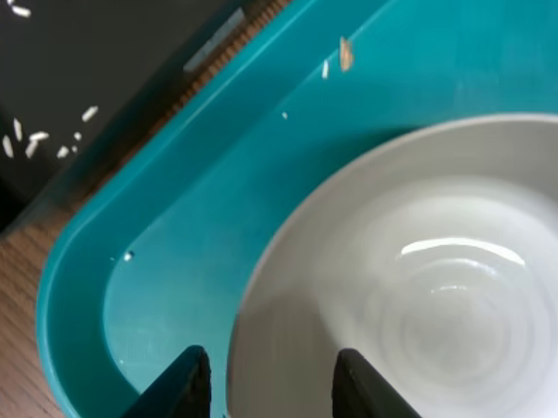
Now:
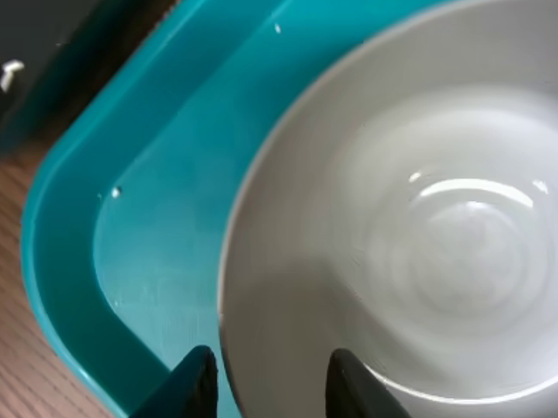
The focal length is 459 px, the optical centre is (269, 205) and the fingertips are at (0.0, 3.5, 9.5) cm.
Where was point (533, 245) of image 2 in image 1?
[514, 318]
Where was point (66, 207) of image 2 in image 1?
[83, 270]
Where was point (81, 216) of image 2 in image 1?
[95, 276]
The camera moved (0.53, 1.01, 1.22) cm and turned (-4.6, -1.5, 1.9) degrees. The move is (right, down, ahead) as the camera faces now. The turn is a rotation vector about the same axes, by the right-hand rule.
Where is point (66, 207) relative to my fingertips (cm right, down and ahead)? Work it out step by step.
Match in image 1: (83, 270)
Lens distortion: small
Corrected for the turn = (83, 270) rotated by (4.6, 1.5, -1.9) degrees = (100, 238)
Shift in x = 100 - 66 = 34 px
Pixels from centre = 100 - 269 = -169 px
Depth = (focal length * move right - pixels from centre * move ahead) / shift = (459 * 0.53 - (-169) * 1.22) / 34 = (243.27 - (-206.18)) / 34 = 449.45 / 34 = 13.2 cm
Right of the camera = (x - centre x) * depth / focal length = (66 - 269) * 13.2 / 459 = -5.8 cm
Down from the camera = (y - centre y) * depth / focal length = (207 - 205) * 13.2 / 459 = 0.1 cm
From the fingertips = (right, down, depth) - fingertips = (-5.8, 0.1, 13.2) - (0.0, 3.5, 9.5) = (-5.8, -3.4, 3.7) cm
Between the fingers? no
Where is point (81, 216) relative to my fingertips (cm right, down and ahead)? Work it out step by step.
Match in image 1: (95, 276)
Lens distortion: small
Corrected for the turn = (95, 276) rotated by (4.6, 1.5, -1.9) degrees = (112, 244)
Shift in x = 112 - 81 = 31 px
Pixels from centre = 112 - 269 = -157 px
Depth = (focal length * move right - pixels from centre * move ahead) / shift = (459 * 0.53 - (-157) * 1.22) / 31 = (243.27 - (-191.54)) / 31 = 434.81 / 31 = 14.0 cm
Right of the camera = (x - centre x) * depth / focal length = (81 - 269) * 14.0 / 459 = -5.7 cm
Down from the camera = (y - centre y) * depth / focal length = (216 - 205) * 14.0 / 459 = 0.3 cm
From the fingertips = (right, down, depth) - fingertips = (-5.7, 0.3, 14.0) - (0.0, 3.5, 9.5) = (-5.7, -3.2, 4.5) cm
Between the fingers? no
